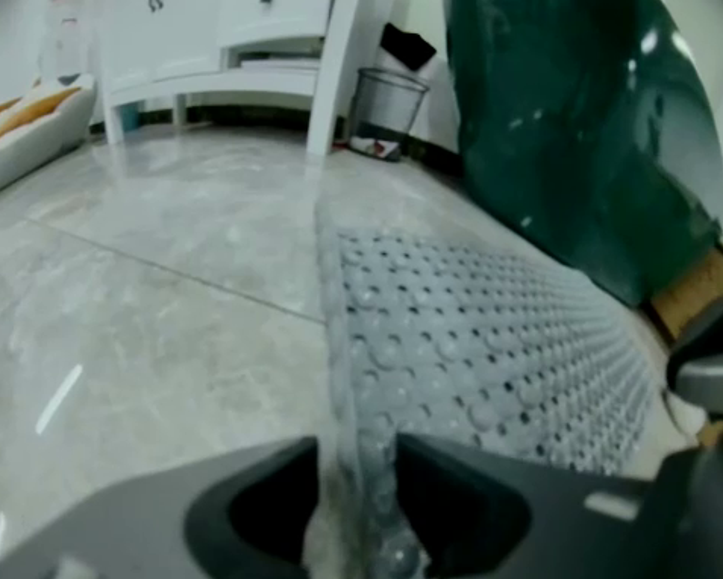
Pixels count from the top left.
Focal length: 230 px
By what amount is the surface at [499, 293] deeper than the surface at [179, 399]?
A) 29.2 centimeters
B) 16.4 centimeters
B
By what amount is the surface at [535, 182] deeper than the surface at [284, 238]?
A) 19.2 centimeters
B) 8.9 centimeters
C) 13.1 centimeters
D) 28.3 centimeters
A
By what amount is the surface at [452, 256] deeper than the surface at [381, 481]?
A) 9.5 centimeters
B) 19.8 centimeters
B
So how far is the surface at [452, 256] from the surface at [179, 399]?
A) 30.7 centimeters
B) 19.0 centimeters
A
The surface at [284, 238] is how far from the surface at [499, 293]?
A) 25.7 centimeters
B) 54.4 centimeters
A
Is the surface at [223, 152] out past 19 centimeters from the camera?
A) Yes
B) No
A
